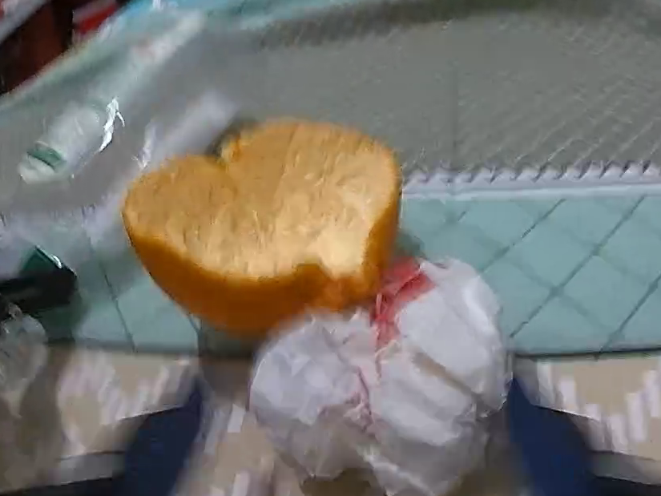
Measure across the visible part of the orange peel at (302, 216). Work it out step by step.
Real span ≈ 8.3 cm
Edge pixels: (146, 269), (401, 183)
Span in the image = √((401 - 146)² + (269 - 183)²) = 269 px
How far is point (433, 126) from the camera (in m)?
0.244
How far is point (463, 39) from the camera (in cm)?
30.5
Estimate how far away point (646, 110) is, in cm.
21.9
